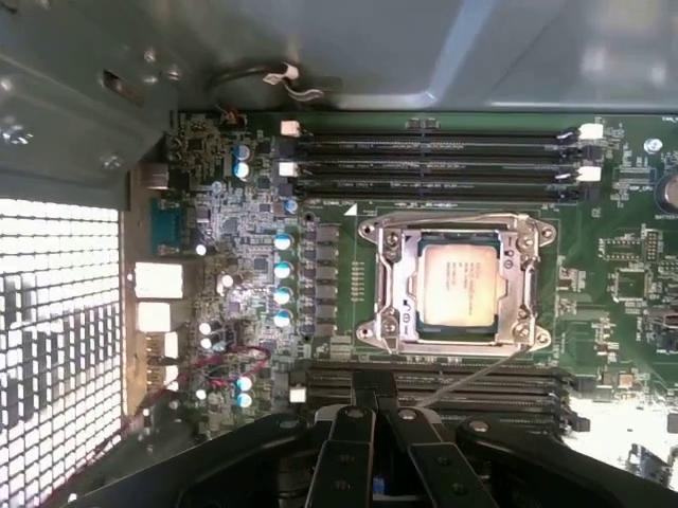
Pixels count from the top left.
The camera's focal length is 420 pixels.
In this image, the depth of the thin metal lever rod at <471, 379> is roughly 22.2 centimetres.
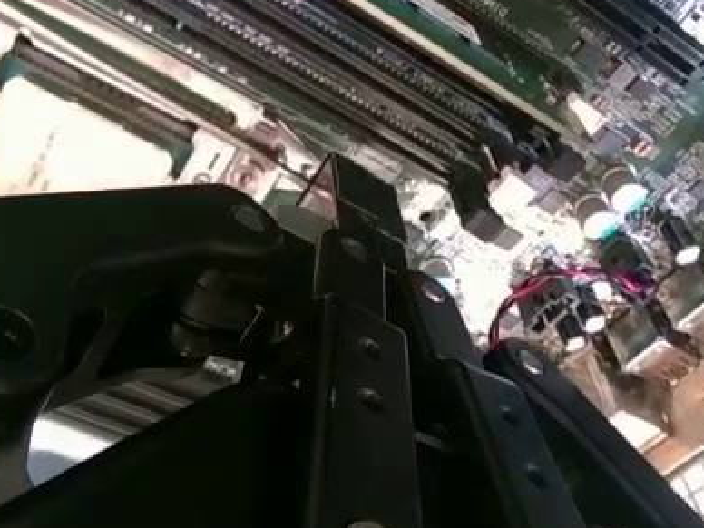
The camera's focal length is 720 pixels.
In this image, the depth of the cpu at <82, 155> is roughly 15.2 centimetres.
